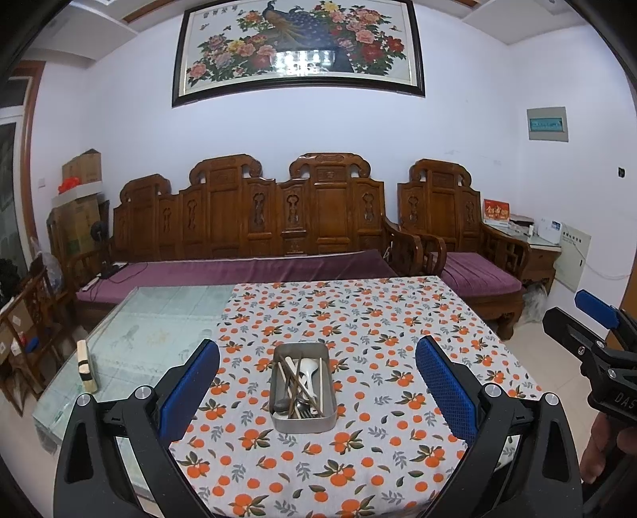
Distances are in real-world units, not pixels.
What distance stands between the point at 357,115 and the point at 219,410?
1684mm

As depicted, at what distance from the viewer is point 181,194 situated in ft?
4.82

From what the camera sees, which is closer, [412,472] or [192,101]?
[412,472]

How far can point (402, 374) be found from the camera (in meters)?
0.51

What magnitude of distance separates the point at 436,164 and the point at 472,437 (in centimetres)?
179.5

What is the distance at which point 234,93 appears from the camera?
4.147ft

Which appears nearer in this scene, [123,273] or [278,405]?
[278,405]

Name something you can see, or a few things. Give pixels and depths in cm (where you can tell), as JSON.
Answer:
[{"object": "glass-topped table", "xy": [159, 318]}, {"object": "carved wooden sofa", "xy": [246, 224], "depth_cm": 152.0}, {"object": "orange-patterned tablecloth", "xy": [377, 318], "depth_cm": 71.5}, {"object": "white spoon", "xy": [309, 372], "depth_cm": 50.6}, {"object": "rectangular metal tray", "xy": [331, 389], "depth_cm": 45.7}, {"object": "small wooden block", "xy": [87, 365]}]

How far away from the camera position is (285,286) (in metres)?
0.92

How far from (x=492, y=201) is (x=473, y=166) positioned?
1.012 feet

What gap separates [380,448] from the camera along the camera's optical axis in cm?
34.0

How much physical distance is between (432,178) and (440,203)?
184mm

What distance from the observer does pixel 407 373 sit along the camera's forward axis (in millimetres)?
508

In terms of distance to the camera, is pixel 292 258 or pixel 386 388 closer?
pixel 386 388

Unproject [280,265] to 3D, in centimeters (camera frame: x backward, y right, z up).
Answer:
(-138.8, -21.4, 3.2)

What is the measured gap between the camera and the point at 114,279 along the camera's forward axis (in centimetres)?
122.9

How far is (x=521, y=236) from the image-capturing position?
49.08 inches

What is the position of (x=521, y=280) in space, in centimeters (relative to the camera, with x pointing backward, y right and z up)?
(-111.9, 125.3, -5.8)
